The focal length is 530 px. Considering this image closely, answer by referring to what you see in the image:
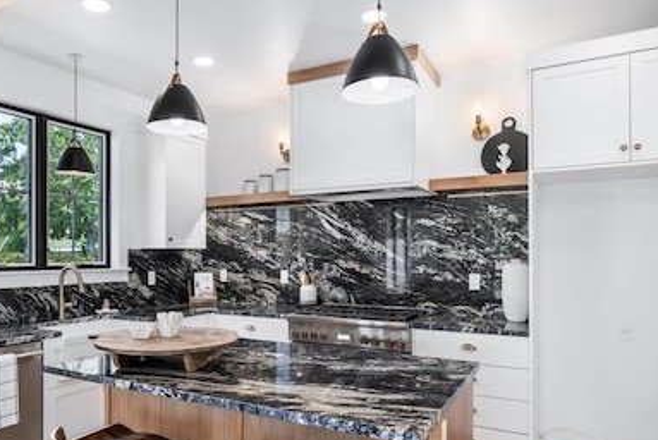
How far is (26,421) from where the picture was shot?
8.76 ft

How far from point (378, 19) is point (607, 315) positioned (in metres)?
2.53

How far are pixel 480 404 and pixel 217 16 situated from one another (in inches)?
106

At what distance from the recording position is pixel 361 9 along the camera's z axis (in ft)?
9.66

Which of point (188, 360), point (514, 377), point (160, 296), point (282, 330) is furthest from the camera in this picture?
point (160, 296)

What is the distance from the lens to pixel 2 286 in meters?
3.15

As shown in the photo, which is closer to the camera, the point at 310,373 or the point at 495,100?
the point at 310,373

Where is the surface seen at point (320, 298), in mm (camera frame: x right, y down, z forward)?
(-84, 641, 4252)

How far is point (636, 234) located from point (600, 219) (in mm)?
212

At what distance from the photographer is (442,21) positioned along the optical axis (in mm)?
3143

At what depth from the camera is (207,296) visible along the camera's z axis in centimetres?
443

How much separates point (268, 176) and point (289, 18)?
5.27ft

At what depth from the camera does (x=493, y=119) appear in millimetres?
3793

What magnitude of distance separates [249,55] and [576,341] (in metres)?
2.81

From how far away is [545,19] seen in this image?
10.4 ft

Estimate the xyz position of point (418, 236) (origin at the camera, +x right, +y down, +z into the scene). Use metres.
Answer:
(0.63, 0.13, 3.93)

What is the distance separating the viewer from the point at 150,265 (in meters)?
4.37

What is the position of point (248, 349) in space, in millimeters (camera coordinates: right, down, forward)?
(-363, 577, 2279)

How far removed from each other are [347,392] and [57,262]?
9.37 feet

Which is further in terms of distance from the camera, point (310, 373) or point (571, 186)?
point (571, 186)

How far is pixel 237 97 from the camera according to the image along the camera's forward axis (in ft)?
14.3

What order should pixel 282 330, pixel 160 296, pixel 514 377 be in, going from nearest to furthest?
pixel 514 377 < pixel 282 330 < pixel 160 296

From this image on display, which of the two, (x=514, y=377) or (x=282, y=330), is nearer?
(x=514, y=377)
